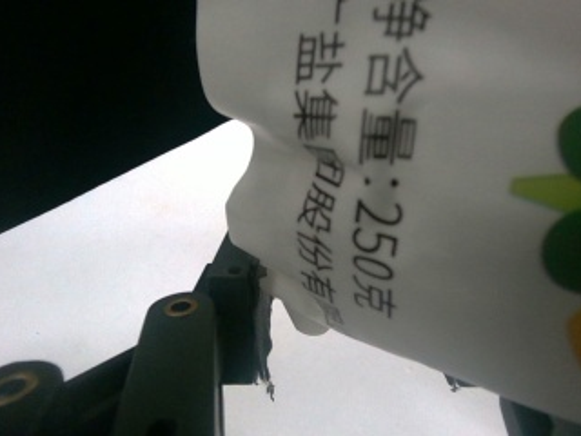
Measure how much further back the point at (x=196, y=275) is relative to the printed bag at pixel (x=471, y=182). I need it in m.
Answer:
Relative to the camera, the point at (x=196, y=275) is deeper than the printed bag at pixel (x=471, y=182) by 0.212 m.
what's the real distance the point at (x=196, y=275) to the printed bag at pixel (x=471, y=182)
I need it in m.
Answer:
The direct distance between the point at (x=196, y=275) and the printed bag at pixel (x=471, y=182) works out to 0.233 m.
Which of the point at (x=109, y=287) and the point at (x=229, y=160) is at the front, depth-wise?
Answer:
The point at (x=109, y=287) and the point at (x=229, y=160) differ in depth, and the closer of them is the point at (x=109, y=287).
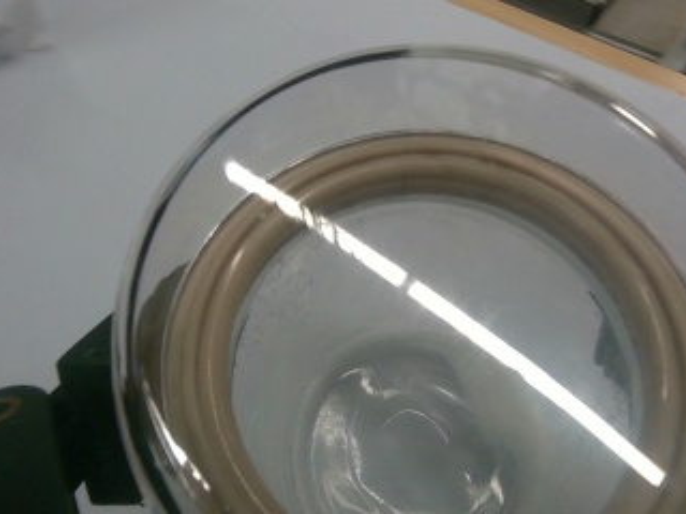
Measure how much further back the point at (x=429, y=31) is relative to the point at (x=31, y=283). I need it in m.
Answer:
Relative to the camera, the point at (x=429, y=31) is deeper than the point at (x=31, y=283) by 0.093 m.
what's the real distance the point at (x=121, y=230) to the point at (x=429, y=31)
I need it in m.
Answer:
The direct distance between the point at (x=121, y=230) and the point at (x=429, y=31) works out to 0.214 m.
Which of the point at (x=567, y=61) and the point at (x=121, y=230) is at the front, depth-wise?
Answer:
The point at (x=567, y=61) and the point at (x=121, y=230) differ in depth, and the closer of them is the point at (x=121, y=230).
